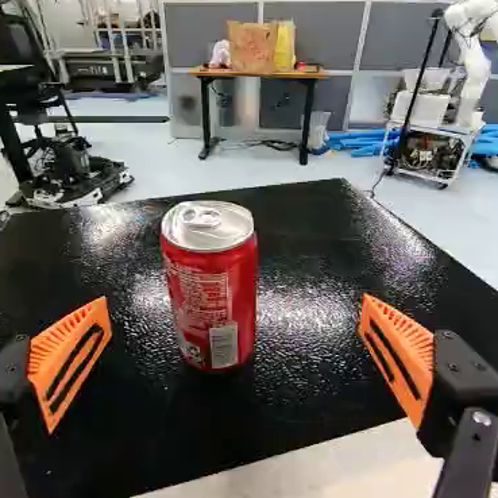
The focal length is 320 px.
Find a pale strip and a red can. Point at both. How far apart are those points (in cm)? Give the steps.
Pale strip: pixel (329, 486), depth ≈ 16.2 cm
Red can: pixel (209, 290), depth ≈ 18.4 cm
Offset across the image ≈ 11.5 cm
Depth offset = 18.4 - 16.2 = 2.2 cm
Straight-line distance = sqrt(offset across the image^2 + depth offset^2) = sqrt(11.5^2 + 2.2^2) = 11.7 cm
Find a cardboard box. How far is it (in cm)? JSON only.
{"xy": [251, 46], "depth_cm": 220.0}
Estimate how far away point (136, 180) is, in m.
2.481
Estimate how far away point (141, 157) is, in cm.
292.9
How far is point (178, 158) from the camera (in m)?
2.908
